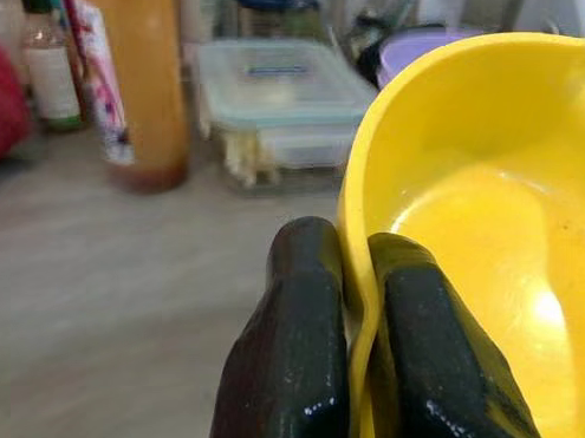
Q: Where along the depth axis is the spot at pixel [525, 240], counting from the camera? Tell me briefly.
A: Estimated at 14 centimetres.
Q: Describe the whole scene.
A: Two black gripper fingers hold the rim of a shiny yellow bowl-like container over a greyish surface. Behind it, out of focus, are a clear lidded container, a tall bottle with orange-brown contents and a smaller bottle with a pale label. Part of something purple and some other clutter can be seen near the top.
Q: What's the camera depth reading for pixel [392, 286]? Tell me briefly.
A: Close to 7 centimetres.
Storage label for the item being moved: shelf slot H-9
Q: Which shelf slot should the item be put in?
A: Slot H-9
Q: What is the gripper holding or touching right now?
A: The gripper's black fingers are pinching the rim of a yellow bowl-like container.
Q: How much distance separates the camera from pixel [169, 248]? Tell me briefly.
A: Around 27 centimetres.
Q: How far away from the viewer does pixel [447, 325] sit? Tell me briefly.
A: About 6 centimetres from the camera.
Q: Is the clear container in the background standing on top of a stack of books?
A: No, it is sitting on the countertop.
